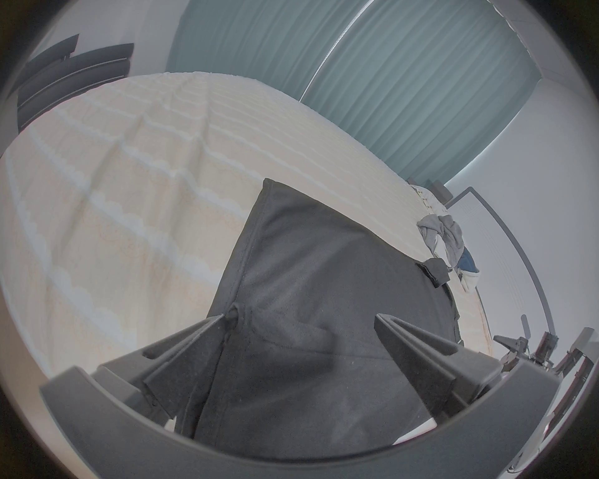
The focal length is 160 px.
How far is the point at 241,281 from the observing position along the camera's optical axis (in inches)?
5.05

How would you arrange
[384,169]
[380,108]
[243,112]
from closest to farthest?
[243,112] → [384,169] → [380,108]

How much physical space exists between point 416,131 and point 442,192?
66.9 centimetres

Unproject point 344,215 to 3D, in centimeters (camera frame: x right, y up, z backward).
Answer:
(7.9, 4.2, -27.4)

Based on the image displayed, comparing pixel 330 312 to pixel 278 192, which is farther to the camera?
pixel 278 192

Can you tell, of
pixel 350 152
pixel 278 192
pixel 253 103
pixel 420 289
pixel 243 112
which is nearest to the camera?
pixel 278 192

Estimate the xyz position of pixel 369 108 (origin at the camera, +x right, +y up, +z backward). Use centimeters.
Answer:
(60.9, 112.0, -107.8)

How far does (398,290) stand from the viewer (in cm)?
22.9

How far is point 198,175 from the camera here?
0.539 ft

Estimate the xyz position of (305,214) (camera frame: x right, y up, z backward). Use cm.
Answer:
(0.9, 3.2, -20.7)

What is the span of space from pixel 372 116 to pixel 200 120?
1490 millimetres

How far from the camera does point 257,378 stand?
0.292 feet

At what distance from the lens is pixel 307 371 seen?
0.350 feet

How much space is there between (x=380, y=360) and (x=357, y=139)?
1.640m

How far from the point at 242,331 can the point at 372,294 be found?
0.537 ft

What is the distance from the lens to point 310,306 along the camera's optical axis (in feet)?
0.470

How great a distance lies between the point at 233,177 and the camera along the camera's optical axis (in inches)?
7.57

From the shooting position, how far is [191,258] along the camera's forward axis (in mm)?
118

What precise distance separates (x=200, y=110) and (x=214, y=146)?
14.7 cm

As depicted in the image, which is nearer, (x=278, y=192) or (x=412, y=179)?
(x=278, y=192)

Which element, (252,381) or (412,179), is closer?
(252,381)

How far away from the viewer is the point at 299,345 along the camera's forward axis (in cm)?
11.6

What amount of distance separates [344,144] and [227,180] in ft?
2.214
